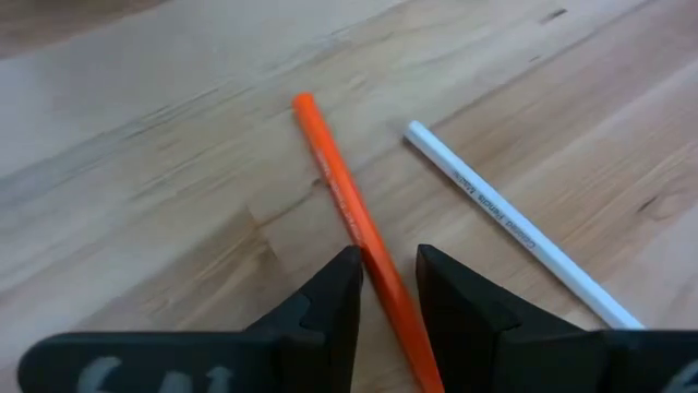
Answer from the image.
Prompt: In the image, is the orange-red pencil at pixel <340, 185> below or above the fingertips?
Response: The orange-red pencil at pixel <340, 185> appears above the fingertips in the image.

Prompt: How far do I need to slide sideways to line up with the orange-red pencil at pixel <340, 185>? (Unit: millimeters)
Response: Around 14 millimeters left.

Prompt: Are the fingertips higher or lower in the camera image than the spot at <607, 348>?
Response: The fingertips are higher in the camera image.

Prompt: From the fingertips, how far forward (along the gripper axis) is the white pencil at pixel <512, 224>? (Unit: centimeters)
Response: 1.3 centimeters.

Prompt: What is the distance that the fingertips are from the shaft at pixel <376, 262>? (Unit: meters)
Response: Around 0.003 meters, I'd say.

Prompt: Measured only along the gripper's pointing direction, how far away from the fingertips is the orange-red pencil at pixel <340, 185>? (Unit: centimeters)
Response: Roughly 1.4 centimeters ahead of the tips.

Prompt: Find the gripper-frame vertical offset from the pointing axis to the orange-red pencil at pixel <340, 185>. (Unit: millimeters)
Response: Move 20 millimeters up.

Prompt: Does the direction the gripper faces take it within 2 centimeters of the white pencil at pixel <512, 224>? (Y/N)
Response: N

